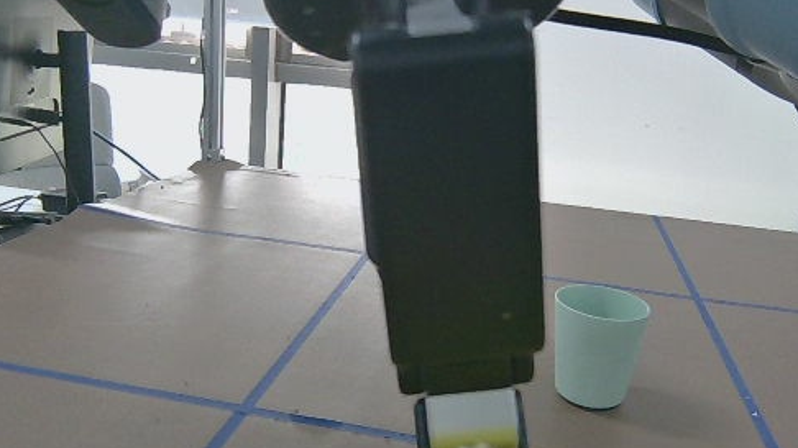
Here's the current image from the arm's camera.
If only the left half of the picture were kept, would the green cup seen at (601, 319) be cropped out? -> yes
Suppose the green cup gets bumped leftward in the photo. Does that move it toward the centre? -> yes
